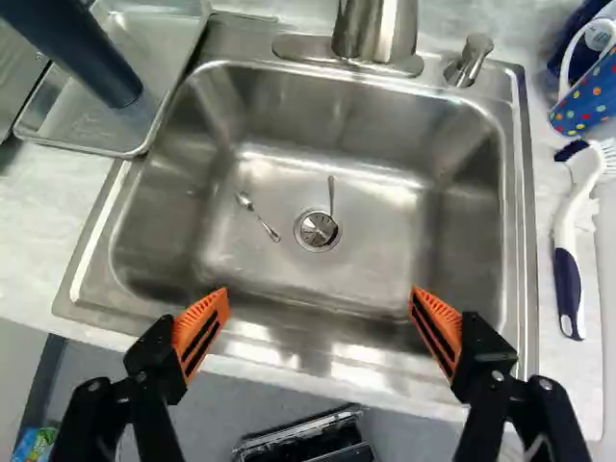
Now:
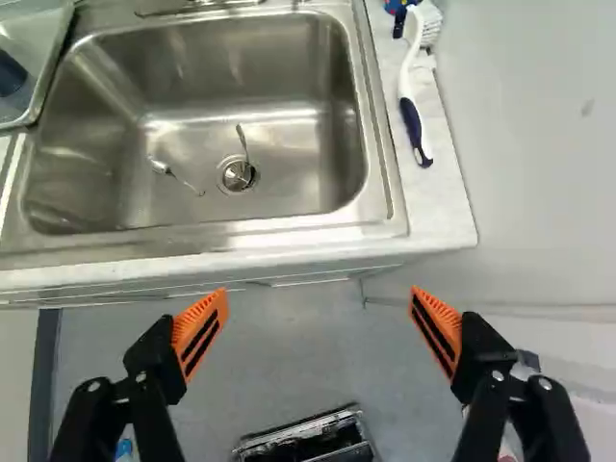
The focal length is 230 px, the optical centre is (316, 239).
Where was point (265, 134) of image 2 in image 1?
[356, 192]
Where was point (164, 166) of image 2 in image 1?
[247, 201]
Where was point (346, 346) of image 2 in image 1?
hidden
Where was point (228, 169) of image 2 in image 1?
[308, 219]
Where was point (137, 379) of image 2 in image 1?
on the gripper
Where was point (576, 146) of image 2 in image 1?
out of view
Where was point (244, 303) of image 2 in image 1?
hidden
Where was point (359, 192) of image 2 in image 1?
hidden
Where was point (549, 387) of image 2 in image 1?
on the gripper
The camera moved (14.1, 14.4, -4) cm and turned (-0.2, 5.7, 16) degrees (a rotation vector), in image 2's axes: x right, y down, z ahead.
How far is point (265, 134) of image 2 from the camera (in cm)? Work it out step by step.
Match in image 1: (356, 192)
Lens distortion: small
Corrected for the turn = (356, 192) rotated by (0.2, -5.7, -16) degrees = (319, 186)
Shift in x = 319 − 265 = 54 px
Pixels from centre = 319 − 316 = 3 px
Depth = (focal length × move right − pixels from centre × move ahead) ÷ shift = (230 × 14.1 − 3 × (-4)) ÷ 54 = (3243 − (-12)) ÷ 54 = 3255 ÷ 54 = 60.3 cm
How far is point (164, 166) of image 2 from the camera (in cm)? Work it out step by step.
Match in image 1: (247, 201)
Lens distortion: small
Corrected for the turn = (247, 201) rotated by (0.2, -5.7, -16) degrees = (213, 223)
Shift in y = 223 − 166 = 57 px
Pixels from centre = 223 − 239 = -16 px
Depth = (focal length × move down − pixels from centre × move ahead) ÷ shift = (230 × 14.4 − (-16) × (-4)) ÷ 57 = (3312 − 64) ÷ 57 = 3248 ÷ 57 = 57.0 cm
